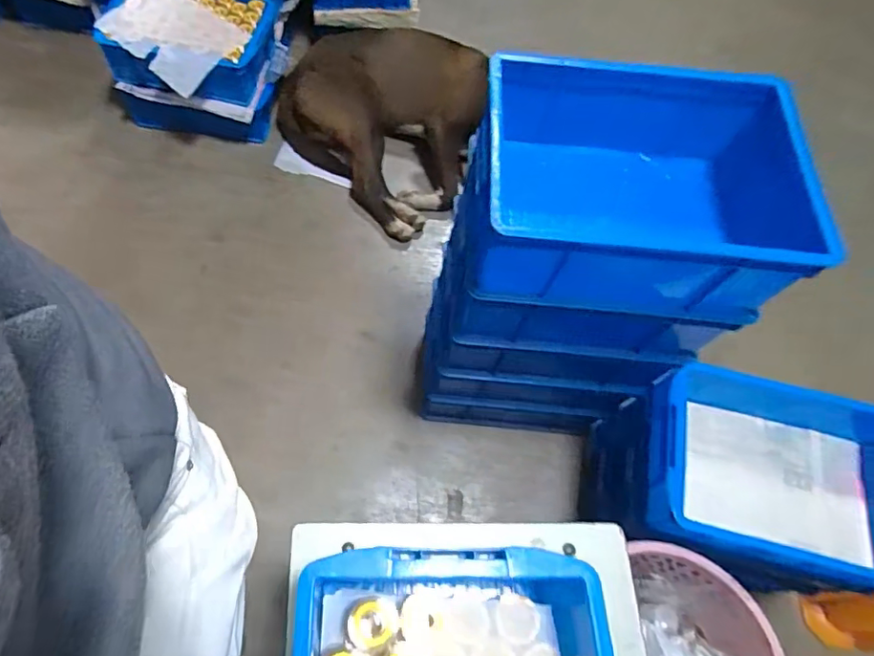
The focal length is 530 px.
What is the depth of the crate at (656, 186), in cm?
61.7
